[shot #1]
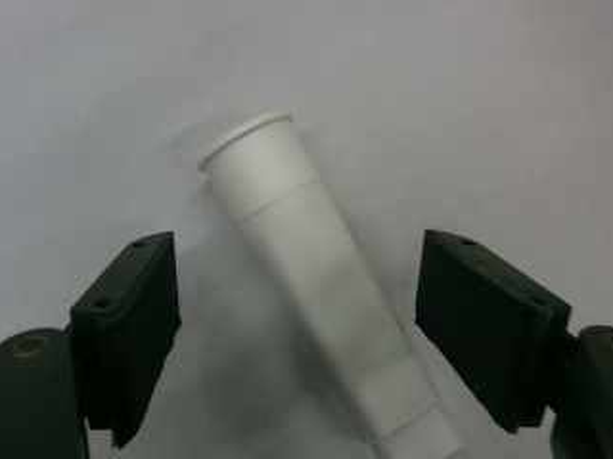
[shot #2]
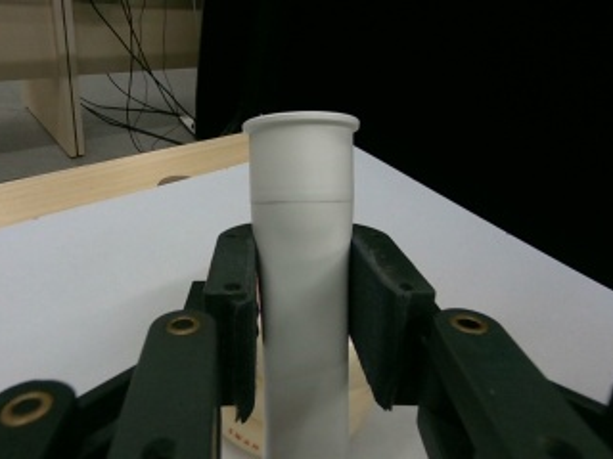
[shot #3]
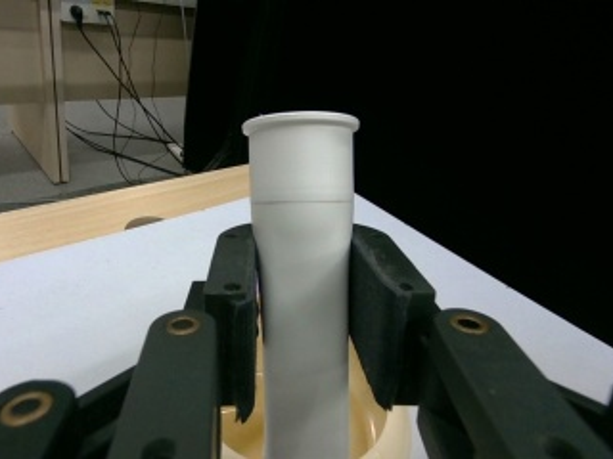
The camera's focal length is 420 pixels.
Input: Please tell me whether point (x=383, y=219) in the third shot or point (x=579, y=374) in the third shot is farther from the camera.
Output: point (x=383, y=219) in the third shot
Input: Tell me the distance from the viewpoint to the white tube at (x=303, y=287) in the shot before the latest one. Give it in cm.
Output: 8.3 centimetres
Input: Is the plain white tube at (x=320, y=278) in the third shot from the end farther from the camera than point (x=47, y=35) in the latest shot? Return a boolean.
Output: false
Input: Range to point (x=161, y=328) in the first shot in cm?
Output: 8.2 centimetres
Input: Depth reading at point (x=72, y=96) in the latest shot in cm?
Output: 143.6 centimetres
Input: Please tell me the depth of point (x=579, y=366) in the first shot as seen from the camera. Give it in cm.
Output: 6.4 centimetres
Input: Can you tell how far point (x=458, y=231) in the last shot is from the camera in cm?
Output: 93.2 centimetres
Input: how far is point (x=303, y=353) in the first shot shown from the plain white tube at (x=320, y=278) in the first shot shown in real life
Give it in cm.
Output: 3.0 centimetres
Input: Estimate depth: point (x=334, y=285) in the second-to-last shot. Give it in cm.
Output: 8.5 centimetres
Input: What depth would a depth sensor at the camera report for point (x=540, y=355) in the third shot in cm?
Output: 36.1 centimetres
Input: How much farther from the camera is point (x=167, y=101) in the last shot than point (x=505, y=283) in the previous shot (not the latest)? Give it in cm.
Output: 125.9 centimetres
